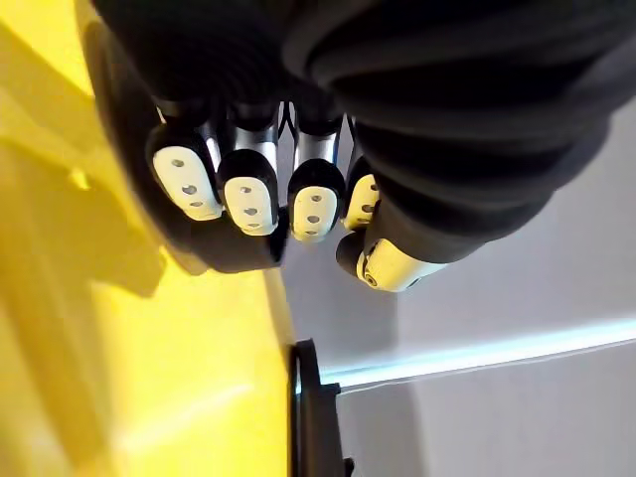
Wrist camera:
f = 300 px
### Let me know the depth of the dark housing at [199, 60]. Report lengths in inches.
2.7 in

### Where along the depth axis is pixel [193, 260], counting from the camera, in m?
0.148 m

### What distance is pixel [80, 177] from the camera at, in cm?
10.0 cm

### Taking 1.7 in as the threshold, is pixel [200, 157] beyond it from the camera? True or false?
True

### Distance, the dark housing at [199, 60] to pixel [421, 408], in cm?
83.6 cm

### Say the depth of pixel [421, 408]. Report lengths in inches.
28.8 in

